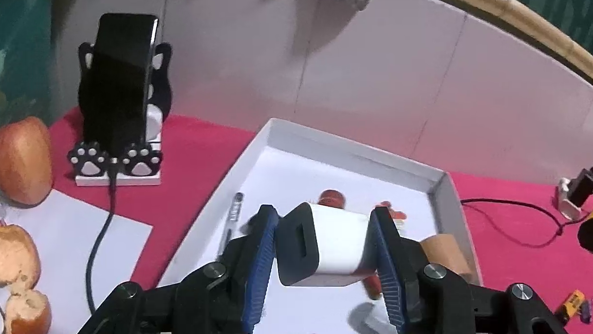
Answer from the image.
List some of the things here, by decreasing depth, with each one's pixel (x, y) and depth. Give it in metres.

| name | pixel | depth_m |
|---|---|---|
| silver pen | [233, 215] | 0.279 |
| cat paw phone stand | [125, 95] | 0.262 |
| black smartphone | [113, 97] | 0.256 |

